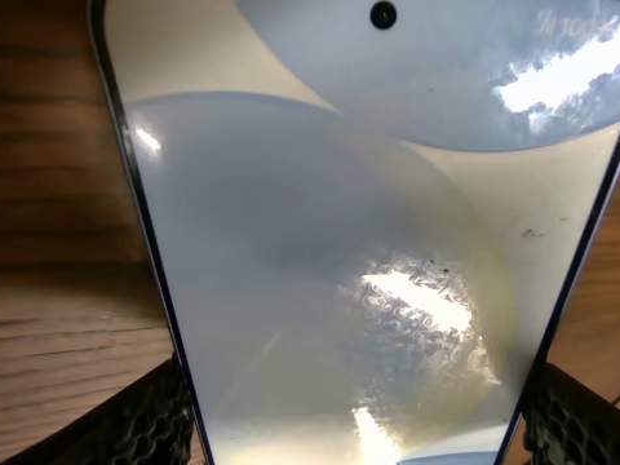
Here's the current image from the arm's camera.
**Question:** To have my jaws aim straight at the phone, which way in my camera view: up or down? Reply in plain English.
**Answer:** Nudge it up.

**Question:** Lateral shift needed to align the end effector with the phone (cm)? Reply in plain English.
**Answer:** 0.2 cm to the right, approximately.

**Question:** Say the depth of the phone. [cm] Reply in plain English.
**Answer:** Around 6.6 cm.

